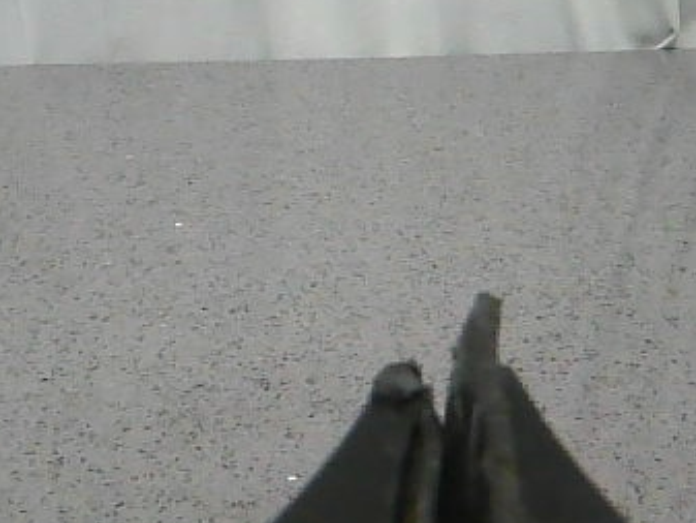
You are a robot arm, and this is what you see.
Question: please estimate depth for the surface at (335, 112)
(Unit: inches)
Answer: 28.5

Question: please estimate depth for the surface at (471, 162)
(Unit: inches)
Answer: 25.5

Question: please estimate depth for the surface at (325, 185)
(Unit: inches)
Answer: 24.7

